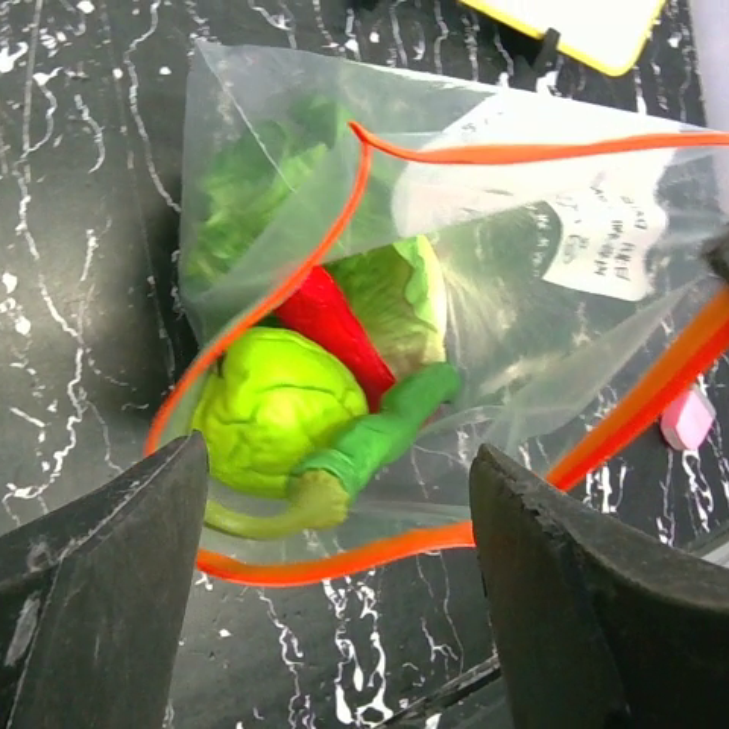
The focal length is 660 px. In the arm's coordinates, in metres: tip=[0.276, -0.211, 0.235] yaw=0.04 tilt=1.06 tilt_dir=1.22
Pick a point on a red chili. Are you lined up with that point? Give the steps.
Red chili: pixel (316, 315)
Going straight down, the gripper lands at: (100, 431)
Offset right in the image ~ 0.054 m
Offset up in the image ~ 0.049 m
Image right, in the arm's axes = (cos(yaw), sin(yaw)) = (cos(0.04), sin(0.04)) = (0.999, 0.040)
Image up, in the arm's axes = (-sin(yaw), cos(yaw)) = (-0.040, 0.999)
Move = offset right * image right + offset up * image up = 0.054 * (0.999, 0.040) + 0.049 * (-0.040, 0.999) = (0.052, 0.051) m
Target = tip + move = (0.276, -0.211) + (0.052, 0.051) = (0.328, -0.160) m
Distance to move = sqrt(0.052**2 + 0.051**2) = 0.073 m
Lined up (within 0.02 m)? 0.073 >= 0.02, so no
